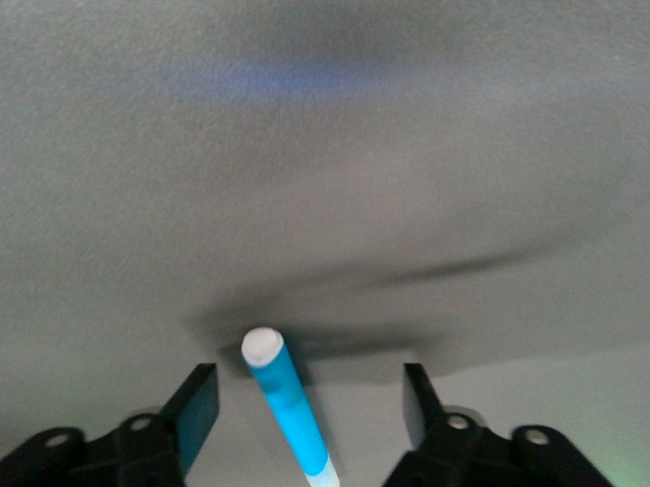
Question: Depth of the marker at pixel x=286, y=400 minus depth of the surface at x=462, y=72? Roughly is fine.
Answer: The gap is 6 centimetres.

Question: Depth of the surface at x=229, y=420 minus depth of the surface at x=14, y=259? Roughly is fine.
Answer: The gap is 6 centimetres.

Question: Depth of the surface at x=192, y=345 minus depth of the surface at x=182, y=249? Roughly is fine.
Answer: The gap is 3 centimetres.

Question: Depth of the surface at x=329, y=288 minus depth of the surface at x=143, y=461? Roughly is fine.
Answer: The gap is 5 centimetres.

